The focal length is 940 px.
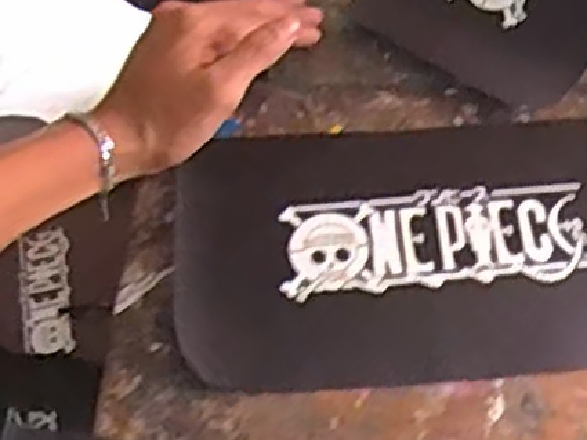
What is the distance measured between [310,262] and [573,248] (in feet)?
0.47

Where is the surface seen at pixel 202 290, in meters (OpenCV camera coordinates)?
(-0.047, 0.036, 0.517)

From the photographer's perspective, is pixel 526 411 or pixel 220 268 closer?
pixel 526 411

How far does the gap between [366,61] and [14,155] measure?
0.21 metres

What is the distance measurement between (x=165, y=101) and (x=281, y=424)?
0.17 metres

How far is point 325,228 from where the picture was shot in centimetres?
51.2

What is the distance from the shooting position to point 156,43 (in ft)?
1.67

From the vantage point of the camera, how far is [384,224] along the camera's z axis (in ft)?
1.69

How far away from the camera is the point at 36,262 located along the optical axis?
3.883 feet

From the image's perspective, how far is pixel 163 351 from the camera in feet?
1.58

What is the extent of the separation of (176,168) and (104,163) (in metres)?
0.04

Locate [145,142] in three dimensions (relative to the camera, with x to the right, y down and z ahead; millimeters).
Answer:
(-75, -41, 495)

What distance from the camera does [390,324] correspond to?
0.55m

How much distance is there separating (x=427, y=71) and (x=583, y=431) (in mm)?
220

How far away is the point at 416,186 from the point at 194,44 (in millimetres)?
145

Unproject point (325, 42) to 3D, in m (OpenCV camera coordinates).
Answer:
(0.019, -0.107, 0.560)

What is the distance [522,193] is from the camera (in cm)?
51.6

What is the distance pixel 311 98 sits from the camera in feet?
1.79

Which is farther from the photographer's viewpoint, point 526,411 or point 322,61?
point 322,61

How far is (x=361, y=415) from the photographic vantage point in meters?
0.47
